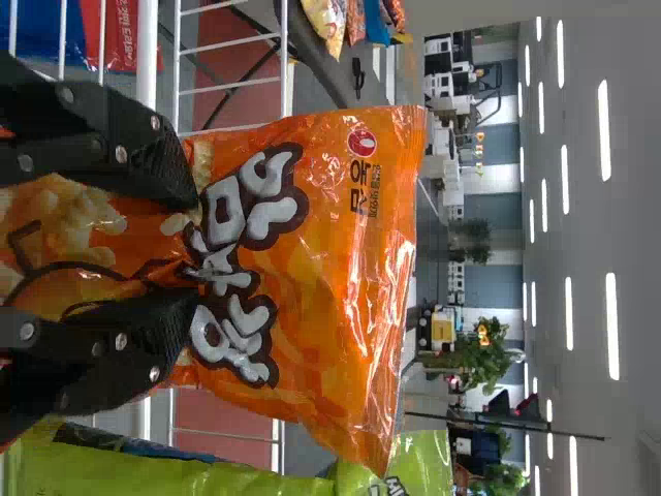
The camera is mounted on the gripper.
What's the distance to the surface at x=19, y=404 from the camera position in centimetres? Leave out the unit. Answer: 9.9
Depth reading at the surface at x=372, y=123 in centimetres? Leave out the unit. Answer: 15.5
I'd like the distance from the camera to the surface at x=281, y=343. I need it in centimetres. Leave out the unit. Answer: 14.9
Estimate depth: the surface at x=277, y=394. I need it in centimetres. Leave out the unit. Answer: 15.1
Tell me the distance from the viewpoint to the surface at x=221, y=250. I need it in centimetres. Leave out the unit. Answer: 15.5
Tell me the distance from the viewpoint to the surface at x=356, y=216. I need it in centimetres. Leave out the unit. Answer: 14.8
Guess how far the surface at x=307, y=141 is from the lens. I need it in centimetres. Leave out the unit. Answer: 14.9
